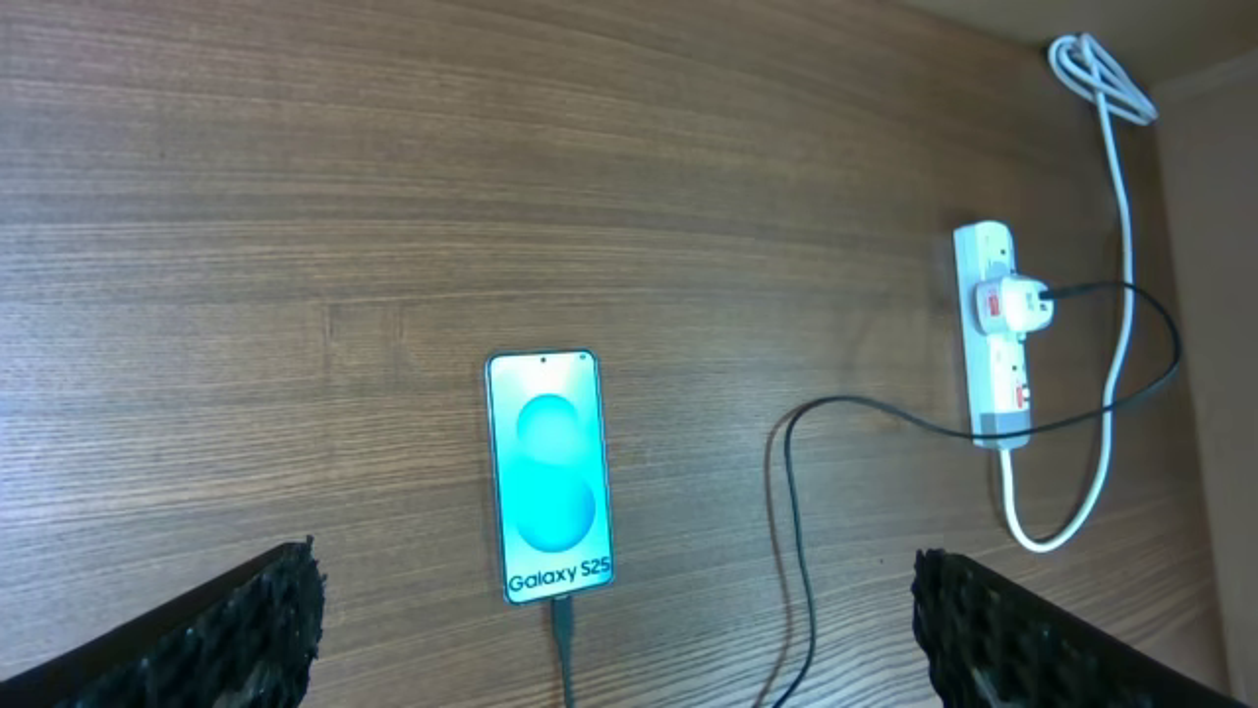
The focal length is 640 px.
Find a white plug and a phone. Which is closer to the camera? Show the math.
White plug: pixel (1015, 313), depth ≈ 53.6 cm
Phone: pixel (543, 382), depth ≈ 38.6 cm
Comparison: 38.6 < 53.6
Closer to the camera: phone
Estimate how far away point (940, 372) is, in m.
0.566
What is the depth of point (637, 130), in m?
0.446
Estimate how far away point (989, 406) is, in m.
0.564
